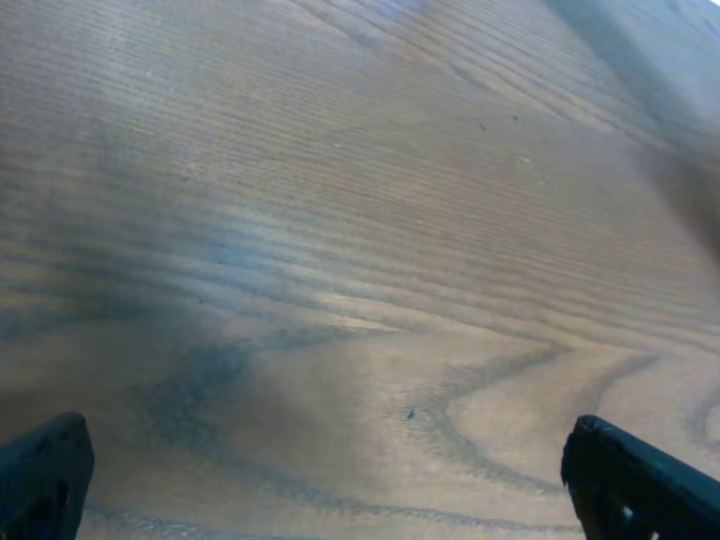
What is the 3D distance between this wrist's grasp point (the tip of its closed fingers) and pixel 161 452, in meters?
0.087

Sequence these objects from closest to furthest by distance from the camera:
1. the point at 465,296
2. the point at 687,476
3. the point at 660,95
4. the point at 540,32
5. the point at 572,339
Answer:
1. the point at 687,476
2. the point at 465,296
3. the point at 572,339
4. the point at 540,32
5. the point at 660,95

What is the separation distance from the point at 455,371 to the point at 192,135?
159mm

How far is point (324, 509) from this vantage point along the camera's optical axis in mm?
175

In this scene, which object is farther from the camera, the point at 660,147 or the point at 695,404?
the point at 660,147

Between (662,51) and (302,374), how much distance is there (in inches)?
21.83

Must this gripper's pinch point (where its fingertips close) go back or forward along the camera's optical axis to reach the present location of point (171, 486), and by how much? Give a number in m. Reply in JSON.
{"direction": "forward", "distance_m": 0.058}

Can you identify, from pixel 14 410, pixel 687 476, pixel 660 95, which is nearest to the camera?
pixel 687 476

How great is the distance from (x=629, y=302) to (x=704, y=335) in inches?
2.98

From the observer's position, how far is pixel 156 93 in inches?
8.10

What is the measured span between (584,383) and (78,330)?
248 millimetres

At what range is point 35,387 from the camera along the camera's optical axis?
143mm

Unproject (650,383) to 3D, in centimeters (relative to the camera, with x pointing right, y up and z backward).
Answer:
(17.2, -6.8, -30.1)

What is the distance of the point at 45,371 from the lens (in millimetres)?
146

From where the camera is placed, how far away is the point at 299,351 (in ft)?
0.636

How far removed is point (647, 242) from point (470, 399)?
220mm

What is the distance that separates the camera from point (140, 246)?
177mm

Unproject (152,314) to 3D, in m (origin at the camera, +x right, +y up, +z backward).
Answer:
(-0.075, -0.016, -0.170)

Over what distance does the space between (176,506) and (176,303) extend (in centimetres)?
6.9

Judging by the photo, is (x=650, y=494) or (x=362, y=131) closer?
(x=650, y=494)

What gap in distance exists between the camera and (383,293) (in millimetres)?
227

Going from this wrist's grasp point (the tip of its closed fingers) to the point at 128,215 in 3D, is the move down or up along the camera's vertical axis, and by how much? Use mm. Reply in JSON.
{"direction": "up", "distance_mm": 55}

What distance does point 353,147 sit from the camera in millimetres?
253

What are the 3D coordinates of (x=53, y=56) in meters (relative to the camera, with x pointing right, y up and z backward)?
(-0.125, 0.087, -0.188)

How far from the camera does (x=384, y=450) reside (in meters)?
0.196

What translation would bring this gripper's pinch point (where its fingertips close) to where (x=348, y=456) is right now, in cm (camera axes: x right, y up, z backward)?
(0.3, -3.8, -9.3)

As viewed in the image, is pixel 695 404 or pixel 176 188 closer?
pixel 176 188
